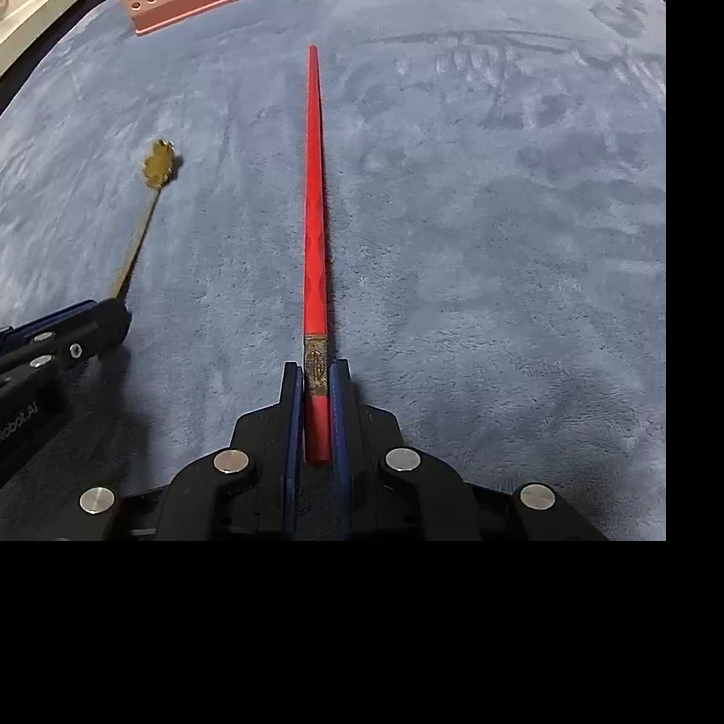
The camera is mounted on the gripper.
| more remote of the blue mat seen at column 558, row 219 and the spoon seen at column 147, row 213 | The spoon |
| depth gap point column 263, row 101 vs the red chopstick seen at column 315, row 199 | 6.0 cm |
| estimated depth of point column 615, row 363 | 11.6 cm |
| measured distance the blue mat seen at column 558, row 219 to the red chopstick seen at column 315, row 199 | 9.6 cm |
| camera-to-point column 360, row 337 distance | 14.5 cm |
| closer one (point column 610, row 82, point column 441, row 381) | Point column 441, row 381 |
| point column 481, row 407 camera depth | 12.2 cm |
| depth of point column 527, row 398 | 12.0 cm |
